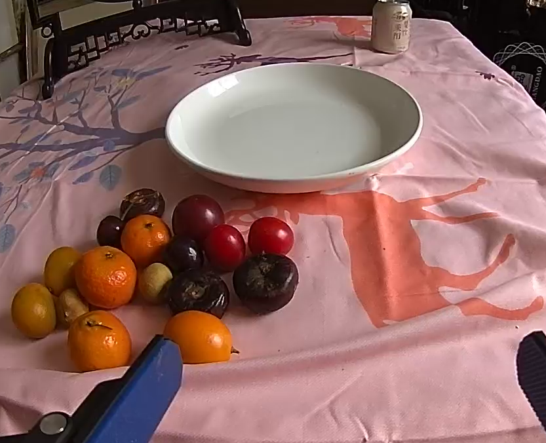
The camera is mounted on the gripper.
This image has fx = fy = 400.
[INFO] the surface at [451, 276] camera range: 257 millimeters
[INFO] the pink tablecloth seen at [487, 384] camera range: 188 millimeters
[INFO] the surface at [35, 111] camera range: 571 millimeters
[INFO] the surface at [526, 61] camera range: 1117 millimeters
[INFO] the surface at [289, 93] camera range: 471 millimeters
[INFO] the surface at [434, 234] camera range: 288 millimeters
